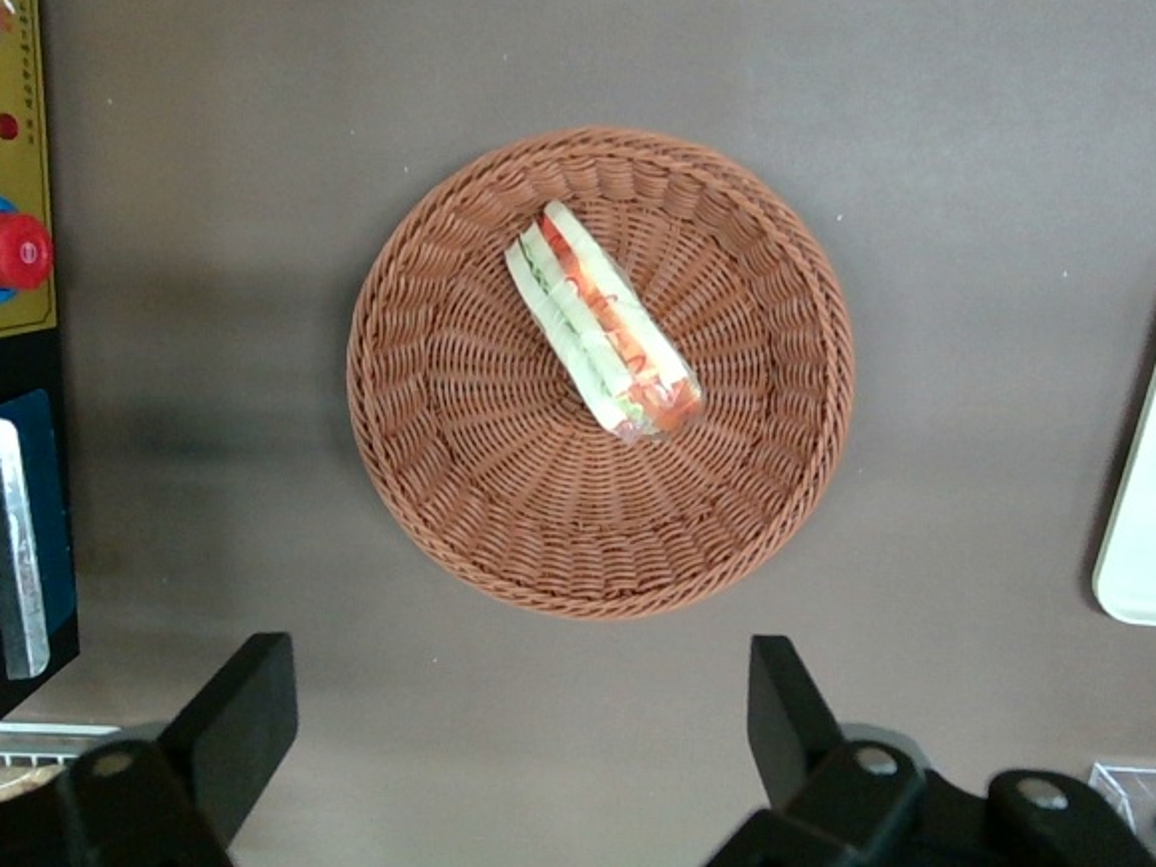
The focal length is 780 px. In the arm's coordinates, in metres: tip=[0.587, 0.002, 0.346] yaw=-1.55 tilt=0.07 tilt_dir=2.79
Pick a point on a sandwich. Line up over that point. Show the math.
Sandwich: pixel (600, 321)
Spot straight below the gripper: (576, 356)
Error right in the image ≈ 0.017 m
Error up in the image ≈ 0.035 m
Image right, in the arm's axes = (cos(yaw), sin(yaw)) = (cos(-1.55), sin(-1.55)) = (0.021, -1.000)
Image up, in the arm's axes = (-sin(yaw), cos(yaw)) = (1.000, 0.021)
Move = error right × image right + error up × image up = 0.017 × (0.021, -1.000) + 0.035 × (1.000, 0.021) = (0.035, -0.016) m
New position = tip + move = (0.587, 0.002) + (0.035, -0.016) = (0.622, -0.014) m
Length of the move = √(0.035² + (-0.016)²) = 0.038 m
Lined up before the move (within 0.02 m)? 0.038 ≥ 0.02, so no
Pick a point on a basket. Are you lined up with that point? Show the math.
Basket: pixel (441, 509)
Spot straight below the gripper: (576, 356)
Error right in the image ≈ -0.086 m
Error up in the image ≈ -0.092 m
Image right, in the arm's axes = (cos(yaw), sin(yaw)) = (cos(-1.55), sin(-1.55)) = (0.021, -1.000)
Image up, in the arm's axes = (-sin(yaw), cos(yaw)) = (1.000, 0.021)
Move = error right × image right + error up × image up = -0.086 × (0.021, -1.000) + (-0.092) × (1.000, 0.021) = (-0.094, 0.084) m
New position = tip + move = (0.587, 0.002) + (-0.094, 0.084) = (0.493, 0.086) m
Length of the move = √((-0.094)² + 0.084²) = 0.126 m
Lined up (within 0.02 m)? 0.126 ≥ 0.02, so no
